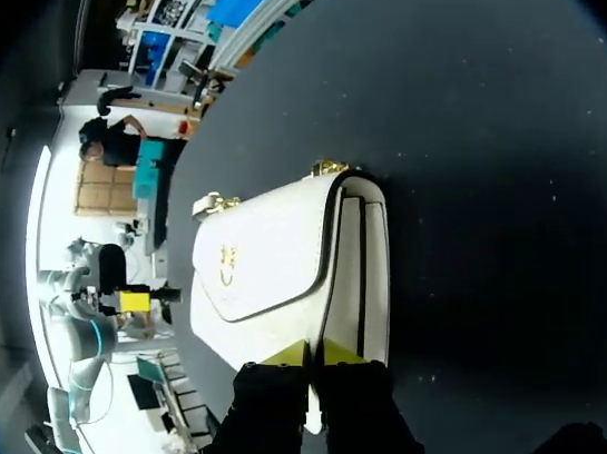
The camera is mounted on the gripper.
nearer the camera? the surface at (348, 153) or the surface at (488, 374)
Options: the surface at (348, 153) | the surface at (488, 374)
the surface at (488, 374)

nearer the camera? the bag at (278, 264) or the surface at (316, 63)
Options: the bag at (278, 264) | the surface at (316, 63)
the bag at (278, 264)

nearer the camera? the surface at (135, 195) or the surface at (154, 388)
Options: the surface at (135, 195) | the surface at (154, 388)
the surface at (135, 195)

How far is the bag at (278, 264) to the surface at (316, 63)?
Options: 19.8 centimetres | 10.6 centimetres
19.8 centimetres

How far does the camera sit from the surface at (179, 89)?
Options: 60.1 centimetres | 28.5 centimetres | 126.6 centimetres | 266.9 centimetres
266.9 centimetres

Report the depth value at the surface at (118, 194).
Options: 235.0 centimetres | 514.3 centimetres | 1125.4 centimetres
235.0 centimetres

